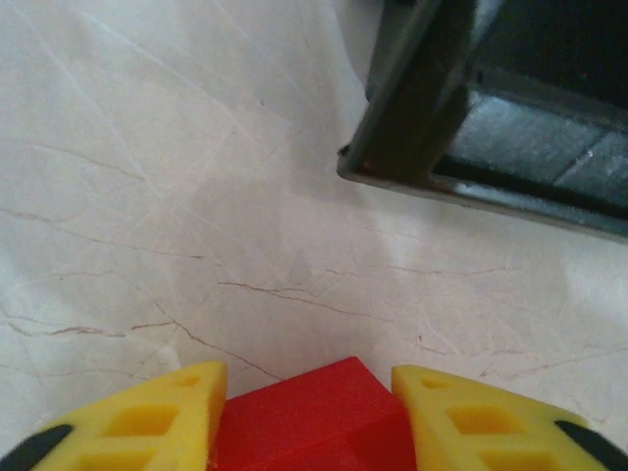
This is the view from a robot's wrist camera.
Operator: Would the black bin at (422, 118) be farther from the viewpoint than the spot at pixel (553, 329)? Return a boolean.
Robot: false
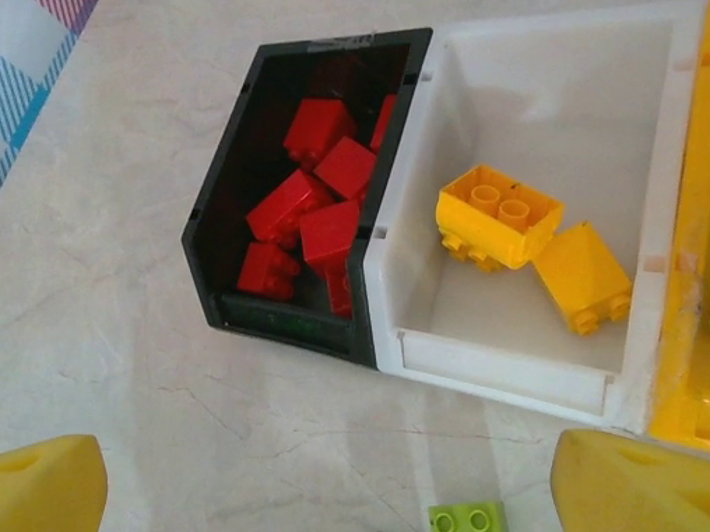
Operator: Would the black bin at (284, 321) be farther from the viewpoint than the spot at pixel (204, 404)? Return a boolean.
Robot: false
